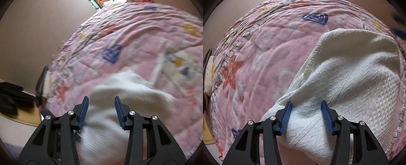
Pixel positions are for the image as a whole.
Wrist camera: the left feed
### Next: the spot at (68, 16) or the blanket located at (126, 38), which is closer to the camera?
blanket located at (126, 38)

### Estimate the distance from the camera to the spot at (100, 78). Answer in centimetres. Digits only.
36.1

### Give me the range from the camera to the spot at (136, 121). Answer in centimetres. Digits only.
6.9

